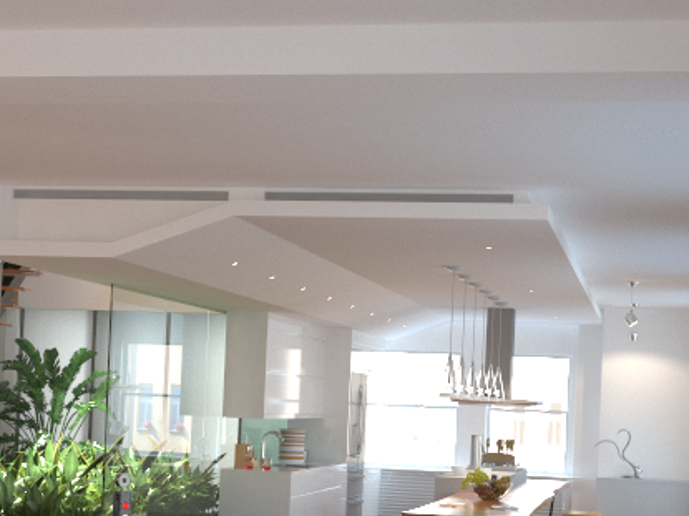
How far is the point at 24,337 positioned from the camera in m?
13.3

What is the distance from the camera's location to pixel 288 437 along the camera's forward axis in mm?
15071

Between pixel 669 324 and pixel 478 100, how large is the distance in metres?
12.1

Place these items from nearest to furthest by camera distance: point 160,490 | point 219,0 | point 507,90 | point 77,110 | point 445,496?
1. point 219,0
2. point 507,90
3. point 77,110
4. point 160,490
5. point 445,496

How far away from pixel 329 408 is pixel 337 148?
8.83 metres

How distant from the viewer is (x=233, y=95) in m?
5.70

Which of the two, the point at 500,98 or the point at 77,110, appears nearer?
the point at 500,98

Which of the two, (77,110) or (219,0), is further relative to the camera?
(77,110)

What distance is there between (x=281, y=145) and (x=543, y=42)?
7.64 ft

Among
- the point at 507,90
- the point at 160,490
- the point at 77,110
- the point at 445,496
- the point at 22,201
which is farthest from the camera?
the point at 445,496

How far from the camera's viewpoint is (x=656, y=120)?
20.6 ft

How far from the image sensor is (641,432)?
56.2 ft

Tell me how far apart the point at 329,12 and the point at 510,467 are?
1062cm

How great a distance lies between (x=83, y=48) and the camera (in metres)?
5.47

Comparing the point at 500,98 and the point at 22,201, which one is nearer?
the point at 500,98

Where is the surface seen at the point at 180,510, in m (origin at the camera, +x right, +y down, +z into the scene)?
(-1.39, 2.13, 12.31)

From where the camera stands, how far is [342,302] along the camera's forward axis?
13.6m

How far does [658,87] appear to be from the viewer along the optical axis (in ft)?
17.3

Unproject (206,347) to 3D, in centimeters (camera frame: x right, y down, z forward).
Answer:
(-122, 79, 1300)

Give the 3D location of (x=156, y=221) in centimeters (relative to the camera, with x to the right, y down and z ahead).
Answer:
(-112, -21, 881)

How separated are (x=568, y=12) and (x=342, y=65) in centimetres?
81

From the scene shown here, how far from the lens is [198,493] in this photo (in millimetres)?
12809

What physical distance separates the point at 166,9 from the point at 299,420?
36.2 ft
